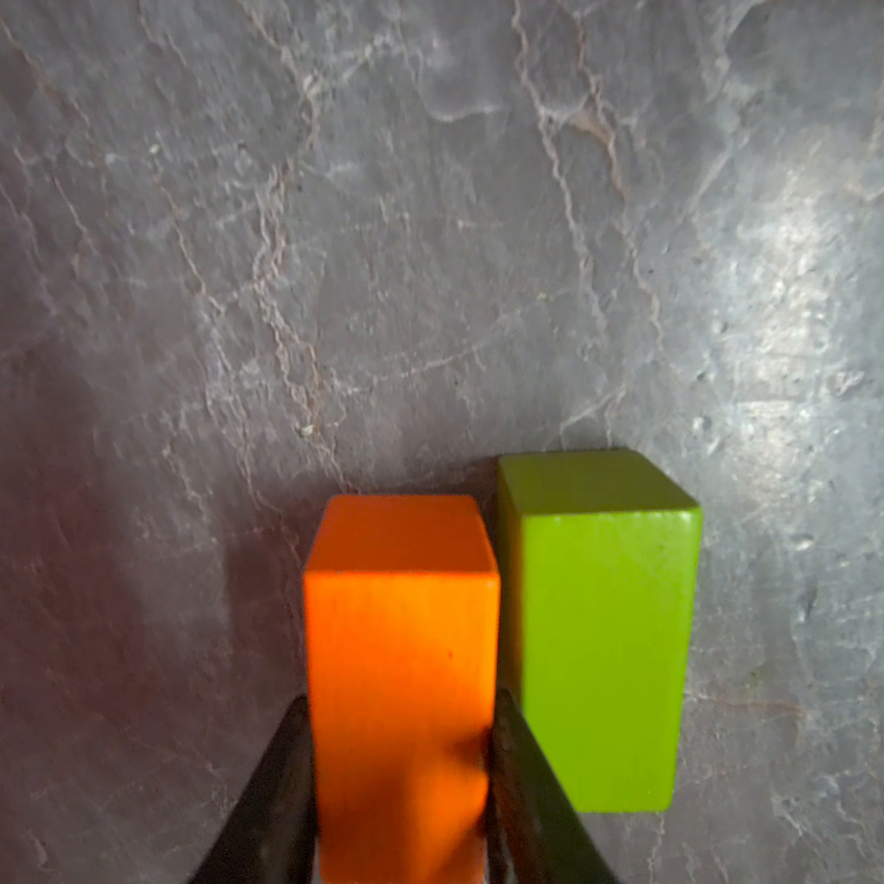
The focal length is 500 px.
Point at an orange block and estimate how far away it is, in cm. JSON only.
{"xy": [402, 573], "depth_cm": 7.4}
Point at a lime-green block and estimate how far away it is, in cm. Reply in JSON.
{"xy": [600, 526], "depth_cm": 8.2}
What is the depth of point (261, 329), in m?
0.106
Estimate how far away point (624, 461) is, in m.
0.100
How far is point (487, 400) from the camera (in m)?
0.107
